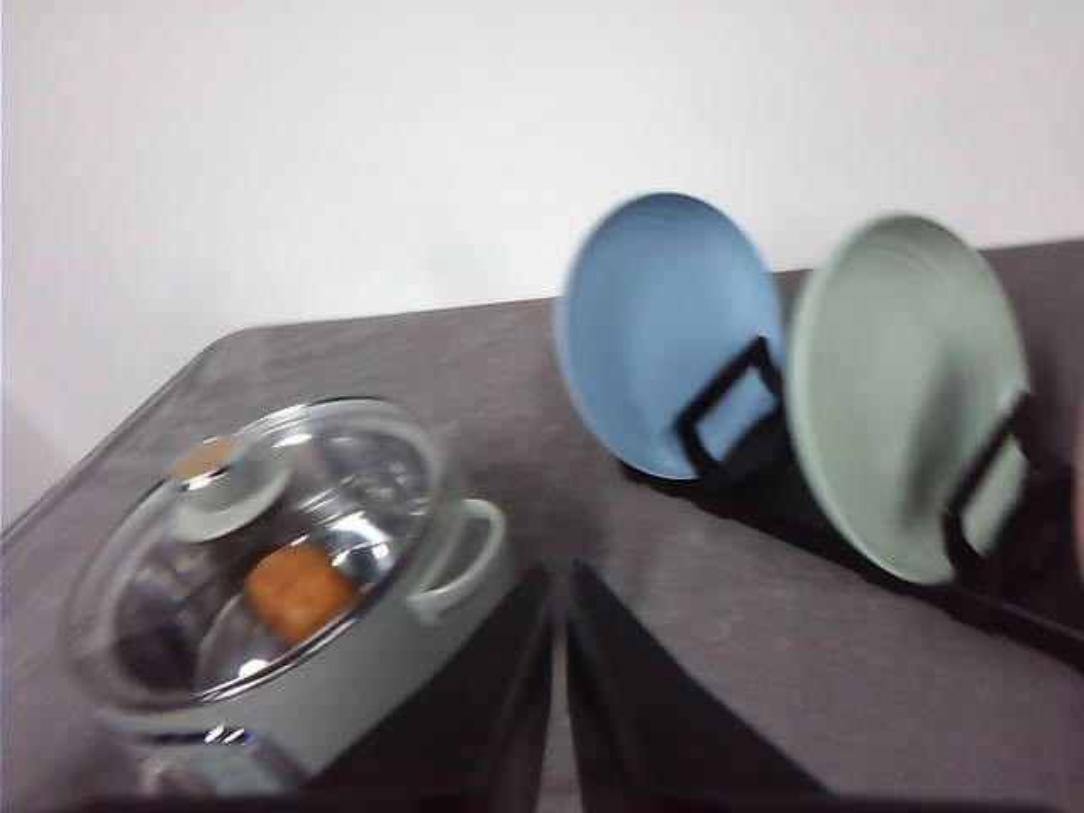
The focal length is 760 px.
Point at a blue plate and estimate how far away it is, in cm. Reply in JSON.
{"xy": [671, 288], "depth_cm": 55.5}
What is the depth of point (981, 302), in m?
0.458
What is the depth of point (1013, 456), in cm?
45.6
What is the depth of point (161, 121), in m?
0.917
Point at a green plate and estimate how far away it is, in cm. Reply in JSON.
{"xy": [905, 365], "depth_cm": 45.0}
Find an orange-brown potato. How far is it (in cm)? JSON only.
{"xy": [295, 588], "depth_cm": 46.5}
